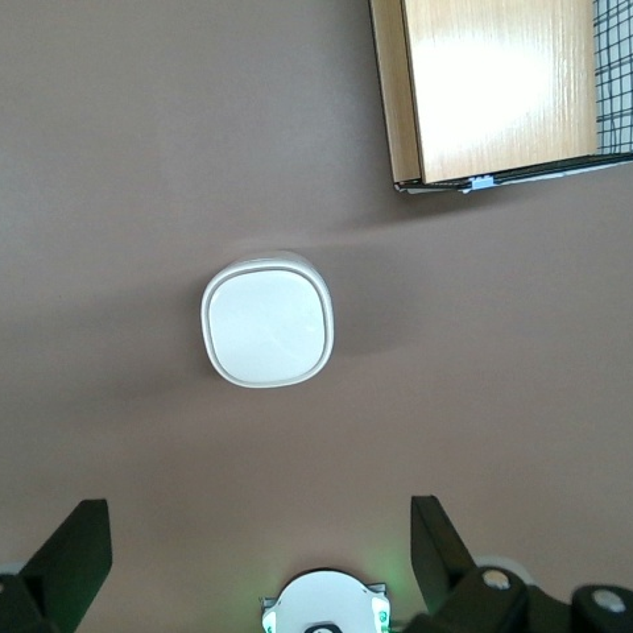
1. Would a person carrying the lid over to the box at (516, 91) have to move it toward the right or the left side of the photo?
right
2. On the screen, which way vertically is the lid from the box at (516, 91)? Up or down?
down
